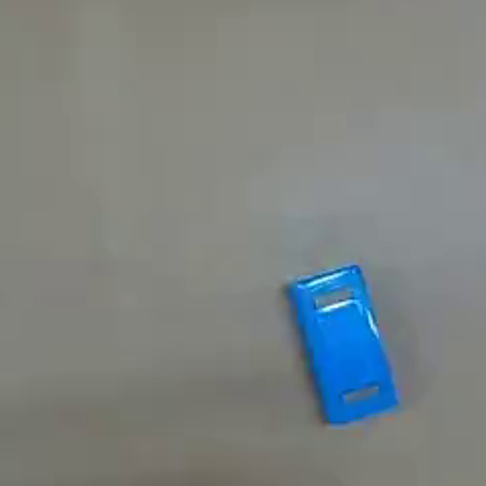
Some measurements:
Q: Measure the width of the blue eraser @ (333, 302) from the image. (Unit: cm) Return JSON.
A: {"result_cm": 5.2}
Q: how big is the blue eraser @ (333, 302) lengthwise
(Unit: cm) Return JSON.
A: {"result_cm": 10.6}
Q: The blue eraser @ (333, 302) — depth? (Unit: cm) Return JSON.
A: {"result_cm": 56.2}
